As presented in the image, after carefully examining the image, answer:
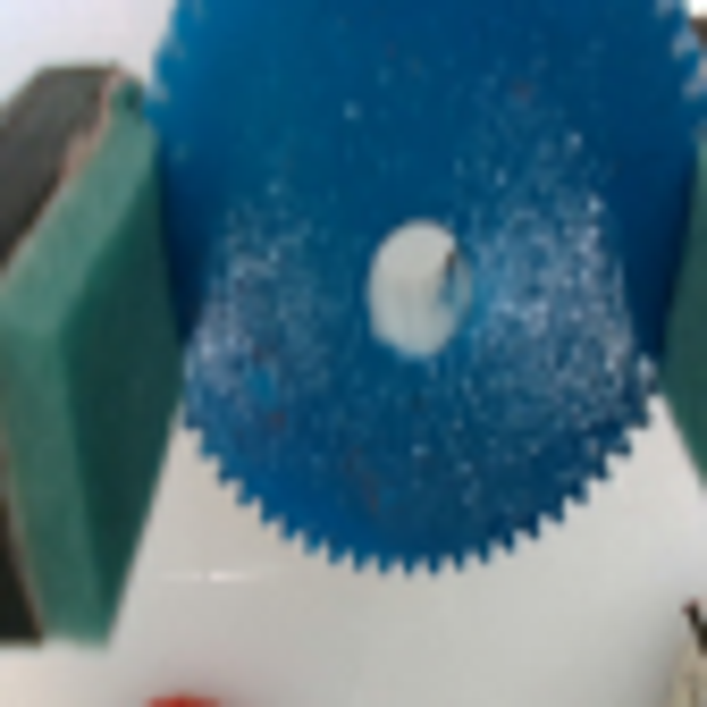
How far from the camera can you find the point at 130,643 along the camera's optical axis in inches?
15.29

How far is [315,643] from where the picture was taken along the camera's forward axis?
0.394 m

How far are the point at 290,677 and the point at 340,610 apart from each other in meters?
0.074

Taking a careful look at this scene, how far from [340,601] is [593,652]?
0.186m

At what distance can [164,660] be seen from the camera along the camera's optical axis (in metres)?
0.395

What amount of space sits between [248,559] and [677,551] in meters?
0.279

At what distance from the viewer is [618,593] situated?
0.386 m

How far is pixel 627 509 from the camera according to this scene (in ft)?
1.205

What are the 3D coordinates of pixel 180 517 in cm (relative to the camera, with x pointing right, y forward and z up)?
(-10.1, 34.9, -9.3)

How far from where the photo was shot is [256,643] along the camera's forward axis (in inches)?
15.40

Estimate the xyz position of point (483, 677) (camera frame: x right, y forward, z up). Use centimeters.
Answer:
(9.0, 40.8, -22.6)

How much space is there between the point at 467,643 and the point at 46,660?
0.974ft

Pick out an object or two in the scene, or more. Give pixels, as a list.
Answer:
- blue gear (399, 298)

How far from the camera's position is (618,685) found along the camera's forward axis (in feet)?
1.345

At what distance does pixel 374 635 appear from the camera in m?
0.392
